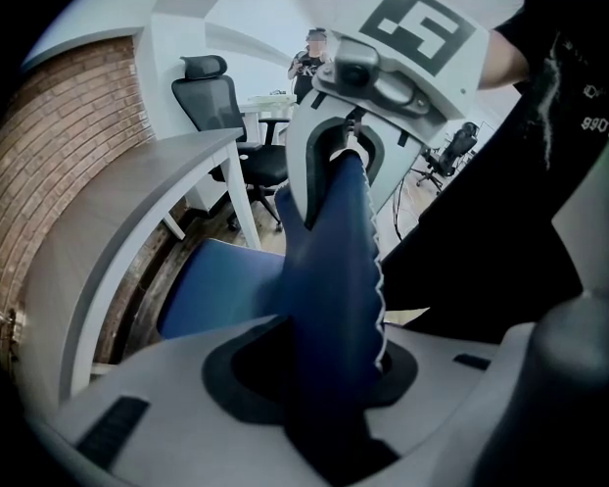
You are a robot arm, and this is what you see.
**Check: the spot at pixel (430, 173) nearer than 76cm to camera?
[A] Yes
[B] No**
[B]

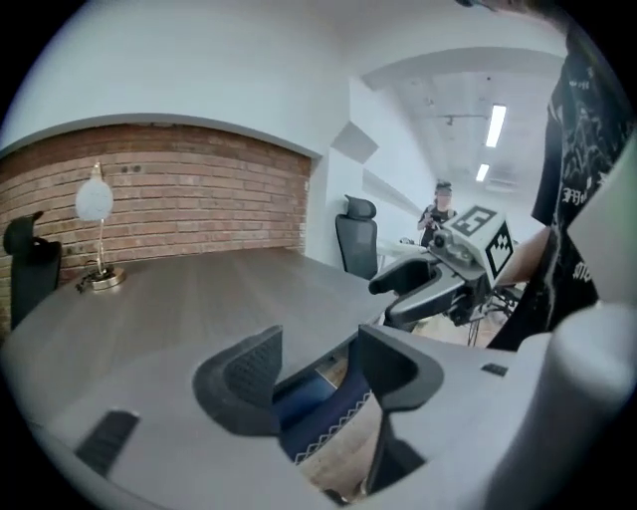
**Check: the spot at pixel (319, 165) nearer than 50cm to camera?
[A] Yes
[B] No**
[B]

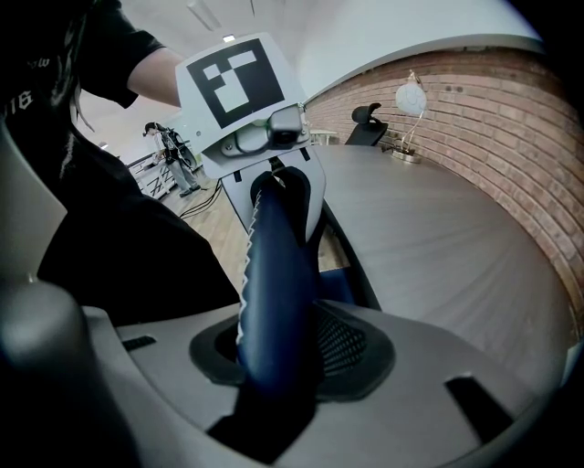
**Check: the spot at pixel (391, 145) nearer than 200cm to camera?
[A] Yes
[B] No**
[A]

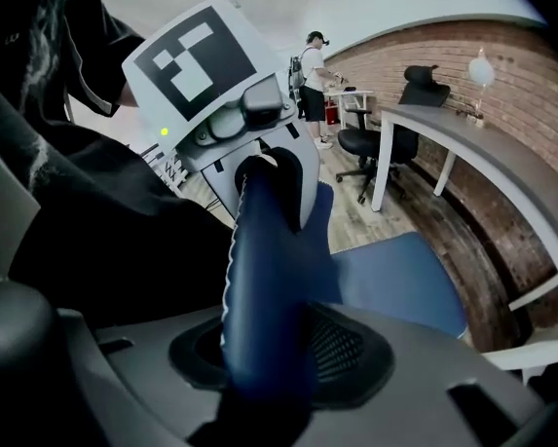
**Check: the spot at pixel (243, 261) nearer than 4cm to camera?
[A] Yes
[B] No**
[B]

